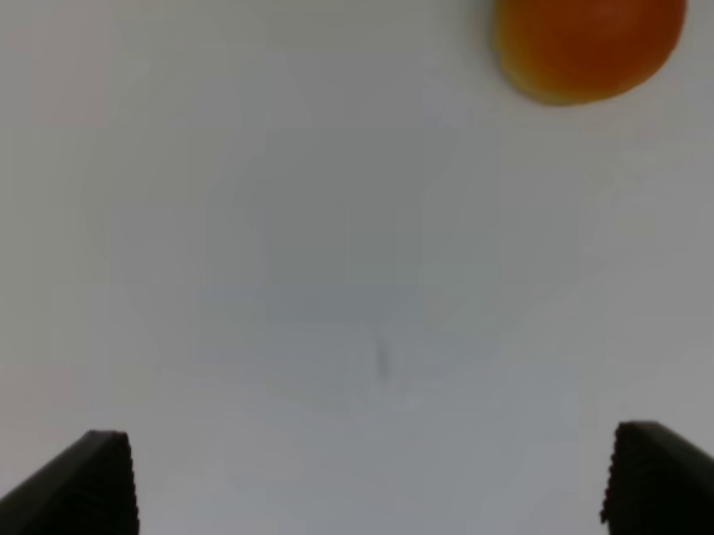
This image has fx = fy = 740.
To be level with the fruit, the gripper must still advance 14.7 cm.
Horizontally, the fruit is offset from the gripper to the right.
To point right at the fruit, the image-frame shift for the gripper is up.
